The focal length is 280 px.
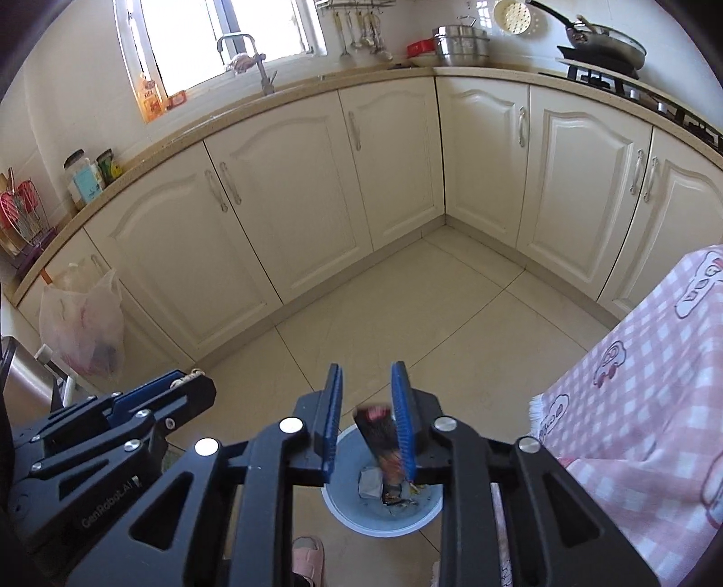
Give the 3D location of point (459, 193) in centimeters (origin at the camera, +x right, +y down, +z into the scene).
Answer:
(41.7, -47.5, 110.3)

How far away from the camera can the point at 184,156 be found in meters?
0.537

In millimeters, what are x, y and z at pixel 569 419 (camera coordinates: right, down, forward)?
(240, 137, 240)

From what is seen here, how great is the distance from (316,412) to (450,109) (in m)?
1.136

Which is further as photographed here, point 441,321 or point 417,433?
point 441,321

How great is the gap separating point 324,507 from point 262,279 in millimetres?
749

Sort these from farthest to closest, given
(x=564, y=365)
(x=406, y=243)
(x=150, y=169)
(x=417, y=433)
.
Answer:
(x=406, y=243) → (x=564, y=365) → (x=150, y=169) → (x=417, y=433)

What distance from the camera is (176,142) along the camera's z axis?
0.497m

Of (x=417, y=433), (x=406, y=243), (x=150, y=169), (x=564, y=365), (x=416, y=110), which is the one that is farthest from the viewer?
(x=406, y=243)

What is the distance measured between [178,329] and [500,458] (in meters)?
1.010

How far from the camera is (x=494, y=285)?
1.001 m

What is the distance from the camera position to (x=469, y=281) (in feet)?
3.406

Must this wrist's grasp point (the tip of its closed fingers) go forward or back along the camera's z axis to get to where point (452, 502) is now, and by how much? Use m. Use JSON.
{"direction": "back", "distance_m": 0.079}

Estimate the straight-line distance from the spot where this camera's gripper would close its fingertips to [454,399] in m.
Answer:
0.714

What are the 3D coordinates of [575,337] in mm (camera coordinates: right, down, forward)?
(740, 123, 769)

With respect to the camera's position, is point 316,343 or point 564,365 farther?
point 316,343

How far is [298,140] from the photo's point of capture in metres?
0.699

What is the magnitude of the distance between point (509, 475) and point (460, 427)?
0.075ft

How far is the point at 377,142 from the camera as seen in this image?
0.844 metres

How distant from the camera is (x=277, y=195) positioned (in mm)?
772

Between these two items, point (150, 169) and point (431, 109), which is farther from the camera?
point (431, 109)

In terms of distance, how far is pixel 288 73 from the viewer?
941 millimetres

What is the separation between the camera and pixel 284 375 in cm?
91.4

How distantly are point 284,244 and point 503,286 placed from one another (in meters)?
0.823

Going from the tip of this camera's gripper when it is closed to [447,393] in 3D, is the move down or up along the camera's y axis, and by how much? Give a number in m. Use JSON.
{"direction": "down", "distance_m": 0.233}

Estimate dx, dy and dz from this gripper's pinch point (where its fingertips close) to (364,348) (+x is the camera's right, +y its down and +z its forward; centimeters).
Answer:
(0.1, 11.9, 79.8)

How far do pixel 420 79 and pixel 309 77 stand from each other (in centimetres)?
59.6
